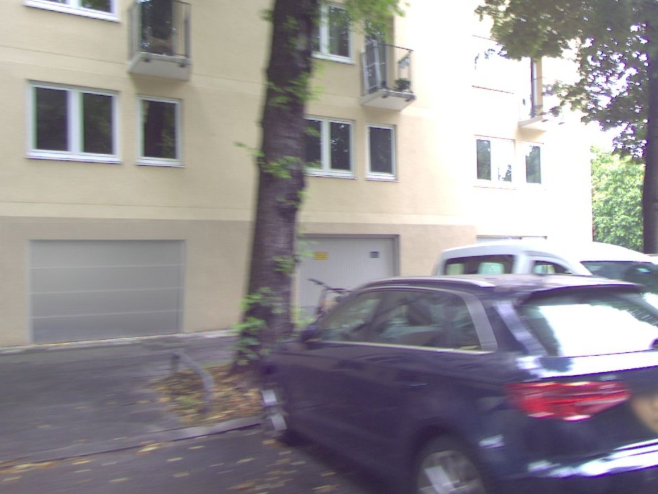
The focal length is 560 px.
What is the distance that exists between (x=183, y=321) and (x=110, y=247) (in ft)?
6.89

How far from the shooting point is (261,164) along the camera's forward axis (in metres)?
6.95

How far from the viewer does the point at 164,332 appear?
37.9ft

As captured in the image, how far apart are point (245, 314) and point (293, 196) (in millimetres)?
1512

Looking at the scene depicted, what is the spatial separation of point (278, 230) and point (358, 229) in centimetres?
732

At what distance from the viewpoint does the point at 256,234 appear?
6.93 metres

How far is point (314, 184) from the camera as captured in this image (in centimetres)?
1363

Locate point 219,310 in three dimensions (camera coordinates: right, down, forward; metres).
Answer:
(-2.40, 1.34, 12.54)

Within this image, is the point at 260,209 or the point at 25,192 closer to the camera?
the point at 260,209

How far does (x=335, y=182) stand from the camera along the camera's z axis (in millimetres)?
13874

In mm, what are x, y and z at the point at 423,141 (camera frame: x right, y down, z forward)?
(2606, -2745, 15104)

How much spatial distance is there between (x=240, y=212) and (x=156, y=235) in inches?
73.6

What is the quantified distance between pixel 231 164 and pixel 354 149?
10.5 feet

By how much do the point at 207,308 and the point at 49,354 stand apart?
3089 millimetres

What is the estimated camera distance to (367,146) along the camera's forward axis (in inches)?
656

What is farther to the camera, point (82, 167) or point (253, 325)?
point (82, 167)

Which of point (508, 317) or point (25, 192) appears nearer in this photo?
point (508, 317)

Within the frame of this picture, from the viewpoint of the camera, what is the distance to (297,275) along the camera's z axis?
1355 cm

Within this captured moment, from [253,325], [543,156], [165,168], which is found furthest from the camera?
[543,156]

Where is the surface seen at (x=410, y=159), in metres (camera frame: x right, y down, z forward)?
(2.18, -2.24, 14.87)

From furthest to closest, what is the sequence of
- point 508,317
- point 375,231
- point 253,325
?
point 375,231, point 253,325, point 508,317

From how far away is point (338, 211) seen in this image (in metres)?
13.9

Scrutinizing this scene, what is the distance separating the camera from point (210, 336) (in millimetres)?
10972
